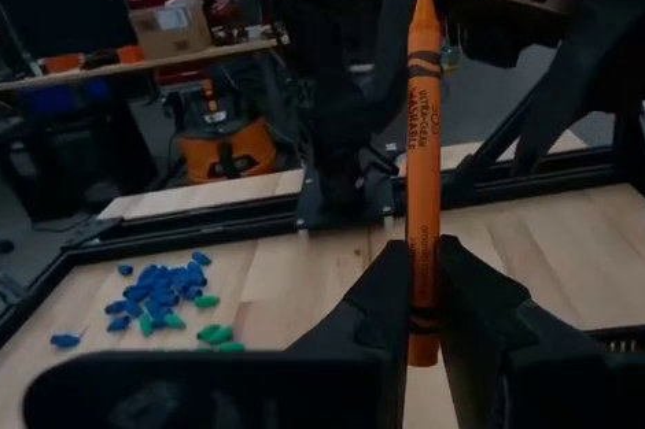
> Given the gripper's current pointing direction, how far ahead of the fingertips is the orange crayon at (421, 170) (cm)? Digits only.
0.6
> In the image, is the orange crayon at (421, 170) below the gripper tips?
no
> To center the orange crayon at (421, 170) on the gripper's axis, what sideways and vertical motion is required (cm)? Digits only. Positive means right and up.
(-0.2, 2.2)
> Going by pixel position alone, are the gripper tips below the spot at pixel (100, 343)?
no
